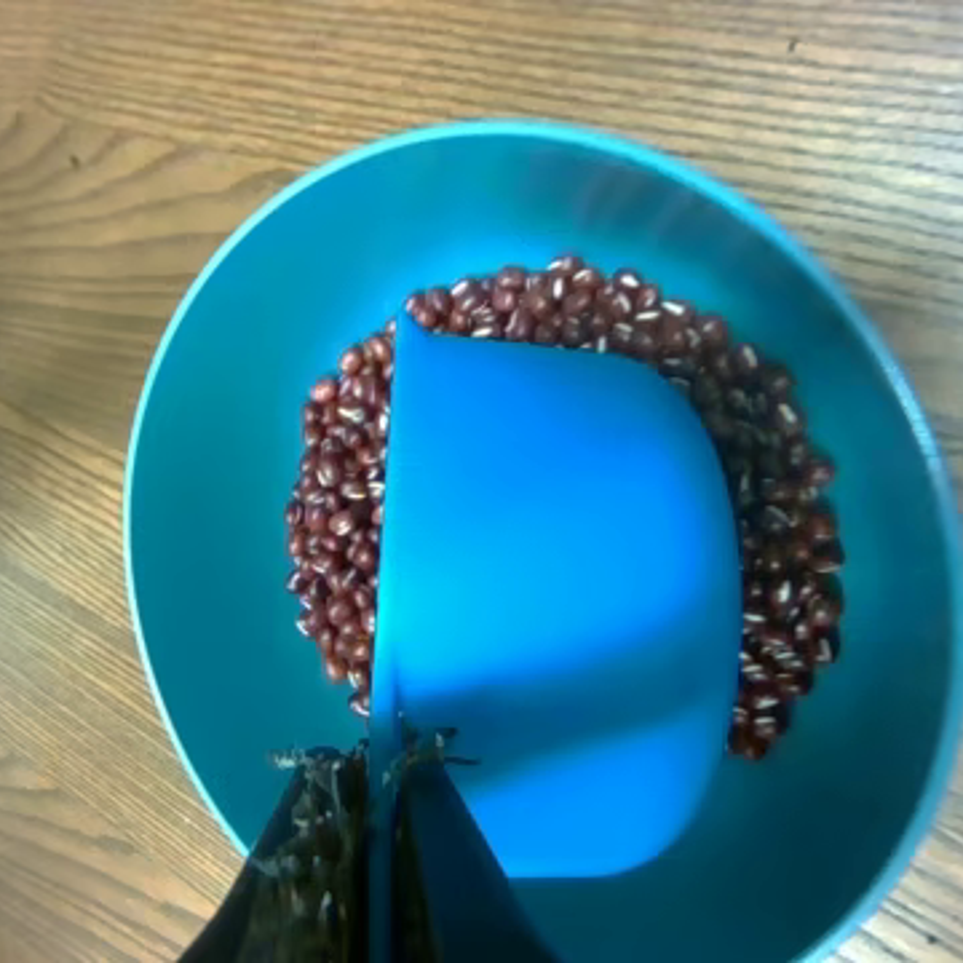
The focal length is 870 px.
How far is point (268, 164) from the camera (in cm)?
29.7
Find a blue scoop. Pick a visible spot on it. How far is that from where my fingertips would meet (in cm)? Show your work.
Where the fingertips would meet: at (392, 795), depth ≈ 9.5 cm
Blue scoop: at (557, 576), depth ≈ 10.1 cm
Forward = object depth − fingertip depth = 10.1 − 9.5 = 0.6 cm
Right of the fingertips ≈ 1.9 cm
Down from the fingertips ≈ -2.3 cm
Distance = √(forward² + right² + down²) = √(0.6² + 1.9² + (-2.3)²) = 3.0 cm
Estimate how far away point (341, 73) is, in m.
0.279
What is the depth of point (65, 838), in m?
0.392
